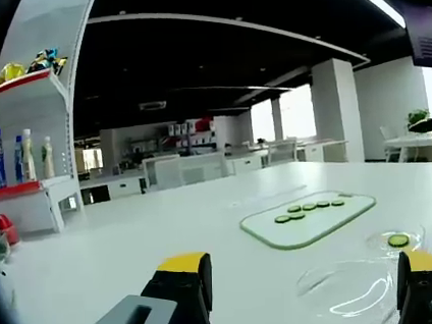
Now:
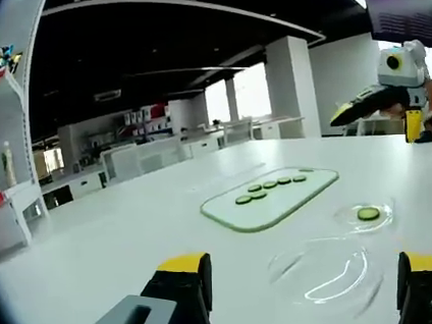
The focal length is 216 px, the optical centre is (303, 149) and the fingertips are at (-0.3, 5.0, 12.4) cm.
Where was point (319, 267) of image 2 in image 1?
[346, 286]
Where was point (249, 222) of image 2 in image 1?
[285, 240]
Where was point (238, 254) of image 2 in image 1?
[271, 268]
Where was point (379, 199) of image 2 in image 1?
[412, 226]
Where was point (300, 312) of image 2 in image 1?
out of view
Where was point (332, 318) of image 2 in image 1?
out of view
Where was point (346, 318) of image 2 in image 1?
out of view
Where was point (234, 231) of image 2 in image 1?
[270, 247]
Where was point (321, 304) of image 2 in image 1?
[343, 318]
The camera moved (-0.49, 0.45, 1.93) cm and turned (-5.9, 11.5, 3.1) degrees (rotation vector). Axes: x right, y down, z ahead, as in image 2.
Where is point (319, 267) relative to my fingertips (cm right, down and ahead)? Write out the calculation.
Same point in image 1: (346, 286)
Lens distortion: too large to triangulate
Depth ≈ 21.1 cm
Right of the camera ≈ 1.8 cm
Down from the camera ≈ 12.8 cm
From the fingertips = (right, down, depth) - fingertips = (1.8, 12.8, 21.1) - (-0.3, 5.0, 12.4) = (2.1, 7.8, 8.7) cm
Between the fingers? no
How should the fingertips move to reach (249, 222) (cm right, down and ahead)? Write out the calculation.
Same point in image 1: (285, 240)
Lens distortion: small
Without the rotation = (285, 240) rotated by (5.9, -11.5, -3.1) degrees = (246, 219)
Parallax in x = 246 - 249 = -3 px, too small to triangulate
Depth ≈ 32.1 cm
Right of the camera ≈ -8.5 cm
Down from the camera ≈ 11.5 cm
From the fingertips = (right, down, depth) - fingertips = (-8.5, 11.5, 32.1) - (-0.3, 5.0, 12.4) = (-8.2, 6.5, 19.7) cm
Between the fingers? no
